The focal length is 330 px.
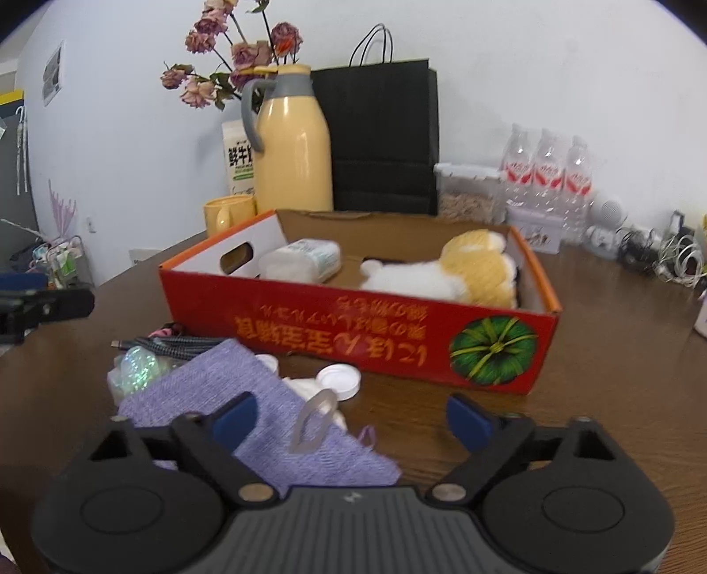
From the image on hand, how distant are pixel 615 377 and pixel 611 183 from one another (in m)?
0.52

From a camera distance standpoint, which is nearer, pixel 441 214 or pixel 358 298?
pixel 358 298

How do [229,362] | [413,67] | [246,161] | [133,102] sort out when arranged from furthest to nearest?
[133,102] → [246,161] → [413,67] → [229,362]

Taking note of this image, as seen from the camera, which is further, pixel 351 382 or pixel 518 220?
pixel 518 220

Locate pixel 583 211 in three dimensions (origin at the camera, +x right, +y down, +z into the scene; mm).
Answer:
(447, -209, 504)

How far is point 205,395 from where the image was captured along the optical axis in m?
0.17

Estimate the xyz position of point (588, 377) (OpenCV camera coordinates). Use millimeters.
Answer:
(202, 51, 229)

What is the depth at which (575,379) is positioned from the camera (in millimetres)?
229

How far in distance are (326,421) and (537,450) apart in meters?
0.13

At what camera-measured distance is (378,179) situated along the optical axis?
58.2cm

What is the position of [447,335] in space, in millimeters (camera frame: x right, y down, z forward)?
(61, 11, 210)

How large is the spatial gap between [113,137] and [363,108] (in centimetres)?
111.9

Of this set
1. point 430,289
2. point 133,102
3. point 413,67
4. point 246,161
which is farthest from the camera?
point 133,102

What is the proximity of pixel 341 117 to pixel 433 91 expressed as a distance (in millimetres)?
184

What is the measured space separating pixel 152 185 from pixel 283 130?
2.640 ft

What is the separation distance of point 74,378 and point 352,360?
0.28 m

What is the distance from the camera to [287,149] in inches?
18.59

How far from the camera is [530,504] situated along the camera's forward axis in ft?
0.16

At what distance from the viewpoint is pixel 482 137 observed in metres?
0.56

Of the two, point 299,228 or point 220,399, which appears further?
point 299,228

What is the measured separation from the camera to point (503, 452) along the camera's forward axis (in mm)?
69

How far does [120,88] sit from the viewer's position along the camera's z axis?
78.6 centimetres

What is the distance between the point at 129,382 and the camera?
0.17 meters
